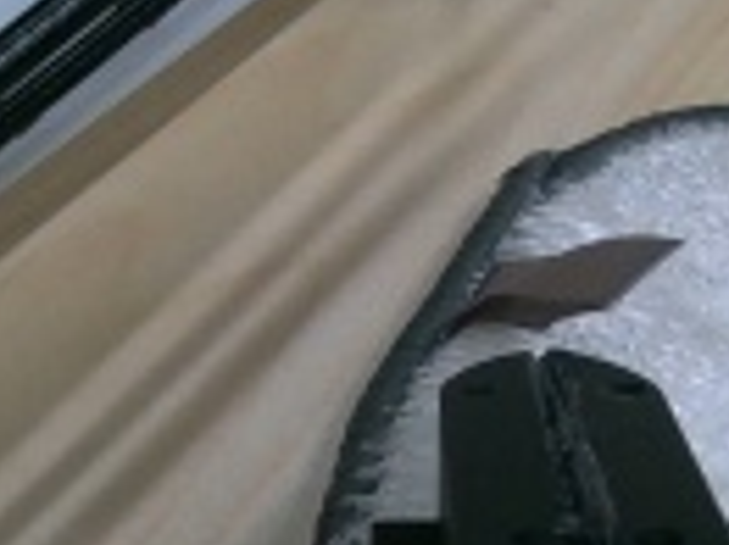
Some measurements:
> The point at column 269, row 264 — depth, in millimetres? No need to be exact.
147
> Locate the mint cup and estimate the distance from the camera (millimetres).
Not in the image.
> Distance of the small grey tag from the lens, in millimetres? No need to be exact.
132
